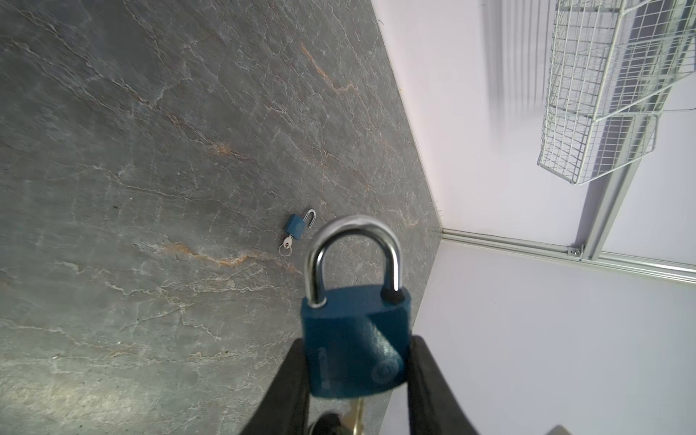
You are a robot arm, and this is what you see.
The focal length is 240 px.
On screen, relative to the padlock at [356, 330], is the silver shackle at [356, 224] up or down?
up

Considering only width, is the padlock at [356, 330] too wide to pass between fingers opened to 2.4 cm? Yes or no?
yes

